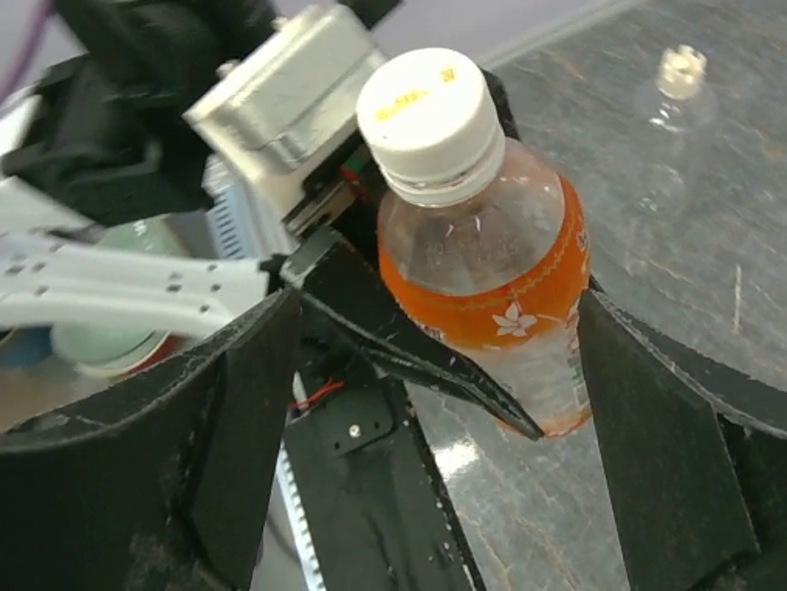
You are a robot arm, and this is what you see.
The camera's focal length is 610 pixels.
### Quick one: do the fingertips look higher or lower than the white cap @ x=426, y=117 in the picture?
The fingertips are lower in the picture.

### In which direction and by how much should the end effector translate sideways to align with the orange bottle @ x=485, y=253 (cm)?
That's 1.2 centimeters to the right.

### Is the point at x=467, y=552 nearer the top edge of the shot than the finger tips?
No.

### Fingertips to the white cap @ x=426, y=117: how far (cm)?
4.7 centimeters.

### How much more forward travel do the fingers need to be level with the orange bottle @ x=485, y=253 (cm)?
Around 1.5 centimeters forward.

